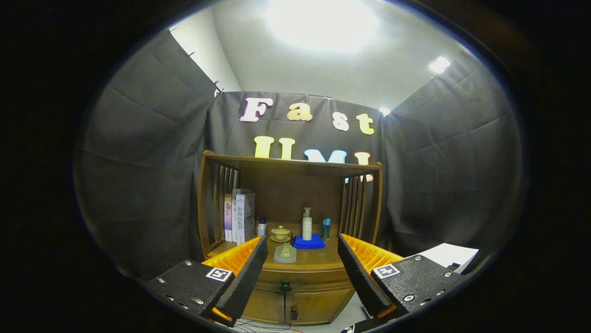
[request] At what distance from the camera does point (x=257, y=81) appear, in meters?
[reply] Maybe 2.453m.
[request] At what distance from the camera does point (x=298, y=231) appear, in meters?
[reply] Maybe 0.708m.
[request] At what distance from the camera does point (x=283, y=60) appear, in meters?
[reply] Maybe 1.875m.
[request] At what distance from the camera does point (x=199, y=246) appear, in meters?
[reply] Maybe 0.826m.
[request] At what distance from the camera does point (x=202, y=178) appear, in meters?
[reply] Maybe 0.376m.
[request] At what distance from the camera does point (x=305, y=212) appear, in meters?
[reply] Maybe 0.659m.
